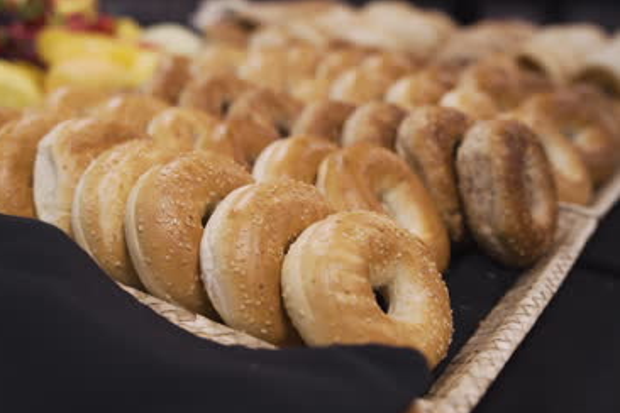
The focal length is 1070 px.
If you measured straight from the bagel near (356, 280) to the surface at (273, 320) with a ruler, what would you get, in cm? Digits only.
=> 5.5
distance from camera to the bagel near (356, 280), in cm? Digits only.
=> 61.7
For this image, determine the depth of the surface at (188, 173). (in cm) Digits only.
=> 67.0
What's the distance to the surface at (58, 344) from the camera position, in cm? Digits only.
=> 54.8
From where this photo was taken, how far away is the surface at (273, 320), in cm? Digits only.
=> 63.1
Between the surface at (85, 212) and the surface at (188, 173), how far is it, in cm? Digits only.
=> 7.1
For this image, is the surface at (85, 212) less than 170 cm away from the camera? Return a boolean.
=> true
